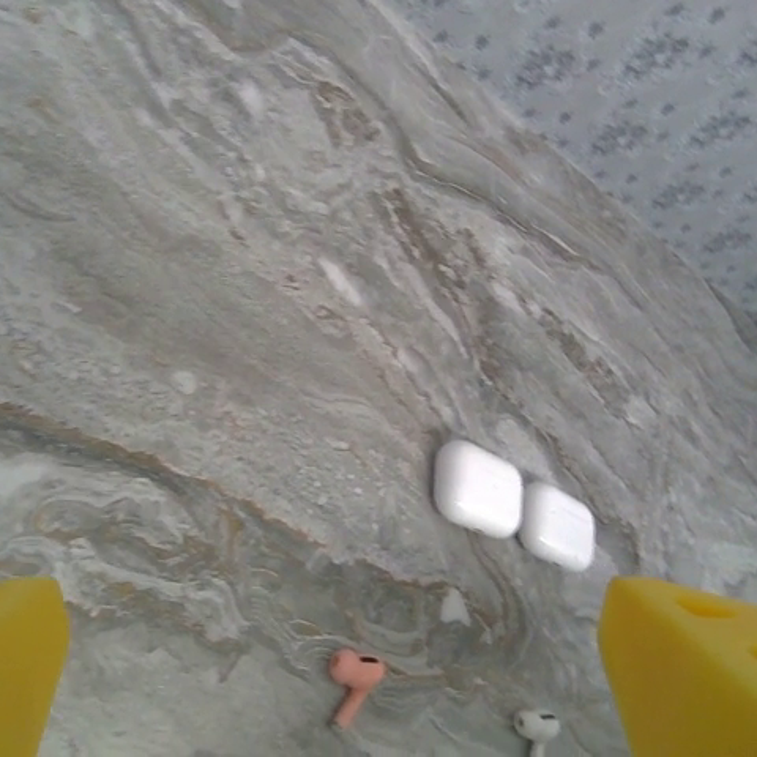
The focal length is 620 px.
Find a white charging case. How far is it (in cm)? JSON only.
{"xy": [478, 488], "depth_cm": 32.4}
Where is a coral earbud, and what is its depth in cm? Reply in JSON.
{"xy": [355, 671], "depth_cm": 25.6}
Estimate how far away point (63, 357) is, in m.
0.230
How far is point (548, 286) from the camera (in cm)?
47.5
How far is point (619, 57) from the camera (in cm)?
50.4
